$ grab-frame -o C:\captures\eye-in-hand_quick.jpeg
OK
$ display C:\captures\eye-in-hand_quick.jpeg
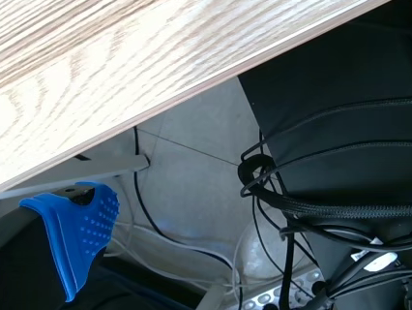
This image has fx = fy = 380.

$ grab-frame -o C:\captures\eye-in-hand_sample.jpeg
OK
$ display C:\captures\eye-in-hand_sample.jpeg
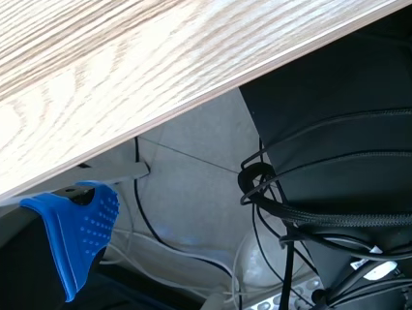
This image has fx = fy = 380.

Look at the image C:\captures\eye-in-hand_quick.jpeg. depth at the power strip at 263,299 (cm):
79.1
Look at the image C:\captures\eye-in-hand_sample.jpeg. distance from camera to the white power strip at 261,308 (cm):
78.9
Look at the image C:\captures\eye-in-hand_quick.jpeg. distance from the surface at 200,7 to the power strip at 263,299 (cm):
74.9
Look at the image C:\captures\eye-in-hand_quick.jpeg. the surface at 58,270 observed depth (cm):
9.1
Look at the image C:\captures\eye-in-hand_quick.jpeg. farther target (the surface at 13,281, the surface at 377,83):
surface at 377,83
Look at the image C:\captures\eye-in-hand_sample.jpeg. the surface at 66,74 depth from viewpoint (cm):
16.9
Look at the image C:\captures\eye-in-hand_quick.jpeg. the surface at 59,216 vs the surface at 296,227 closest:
surface at 59,216
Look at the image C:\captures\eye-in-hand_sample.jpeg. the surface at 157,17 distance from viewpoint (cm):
15.7
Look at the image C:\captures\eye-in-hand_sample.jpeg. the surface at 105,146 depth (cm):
16.9
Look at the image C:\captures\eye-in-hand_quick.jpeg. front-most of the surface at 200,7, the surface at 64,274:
surface at 64,274
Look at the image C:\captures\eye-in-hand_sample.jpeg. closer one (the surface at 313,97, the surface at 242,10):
surface at 242,10
